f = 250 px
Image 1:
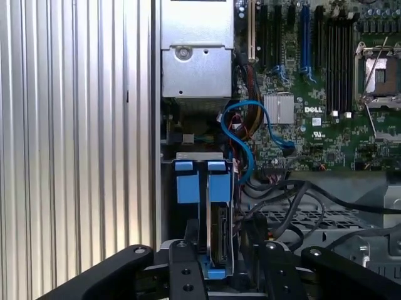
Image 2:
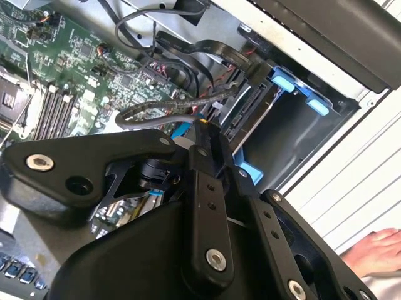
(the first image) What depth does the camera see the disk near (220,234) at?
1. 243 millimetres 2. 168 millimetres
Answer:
1
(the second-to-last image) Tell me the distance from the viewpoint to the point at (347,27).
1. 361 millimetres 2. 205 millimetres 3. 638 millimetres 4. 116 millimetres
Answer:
1
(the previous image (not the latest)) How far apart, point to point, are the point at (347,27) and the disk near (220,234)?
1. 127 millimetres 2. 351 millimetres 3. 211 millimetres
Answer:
2
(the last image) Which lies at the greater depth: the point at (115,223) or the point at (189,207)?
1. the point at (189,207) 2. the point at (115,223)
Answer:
2
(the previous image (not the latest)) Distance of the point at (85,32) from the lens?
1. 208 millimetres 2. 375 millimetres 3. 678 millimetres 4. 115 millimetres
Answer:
2
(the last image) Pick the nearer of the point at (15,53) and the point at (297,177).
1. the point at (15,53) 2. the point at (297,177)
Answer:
2
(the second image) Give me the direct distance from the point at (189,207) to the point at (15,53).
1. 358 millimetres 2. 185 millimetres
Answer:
1
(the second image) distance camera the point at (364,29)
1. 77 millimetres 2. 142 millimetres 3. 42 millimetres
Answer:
2
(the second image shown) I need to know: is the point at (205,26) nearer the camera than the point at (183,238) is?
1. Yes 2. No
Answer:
2
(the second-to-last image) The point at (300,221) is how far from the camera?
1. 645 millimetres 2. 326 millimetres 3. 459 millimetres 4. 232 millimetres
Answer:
2
